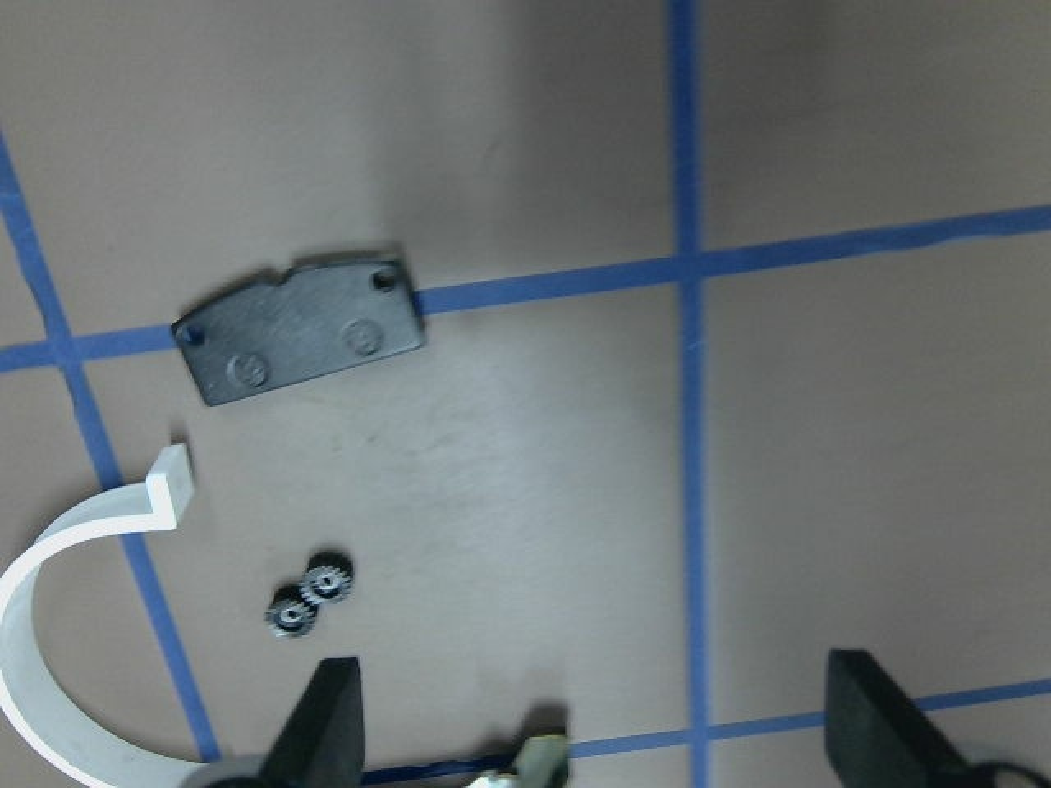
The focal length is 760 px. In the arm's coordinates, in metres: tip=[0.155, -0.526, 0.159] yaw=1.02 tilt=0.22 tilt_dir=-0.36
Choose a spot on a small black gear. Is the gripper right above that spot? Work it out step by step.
Small black gear: pixel (325, 583)
Where the gripper would land: (544, 409)
Offset right in the picture ≈ -0.097 m
Offset up in the picture ≈ -0.076 m
Picture right, in the arm's axes = (cos(yaw), sin(yaw)) = (cos(1.02), sin(1.02)) = (0.523, 0.852)
Picture up, in the arm's axes = (-sin(yaw), cos(yaw)) = (-0.852, 0.523)
Move = offset right × picture right + offset up × picture up = -0.097 × (0.523, 0.852) + (-0.076) × (-0.852, 0.523) = (0.014, -0.122) m
New position = tip + move = (0.155, -0.526) + (0.014, -0.122) = (0.169, -0.648) m
Distance to move = √(0.014² + (-0.122)²) = 0.123 m
Lined up (within 0.02 m)? 0.123 ≥ 0.02, so no
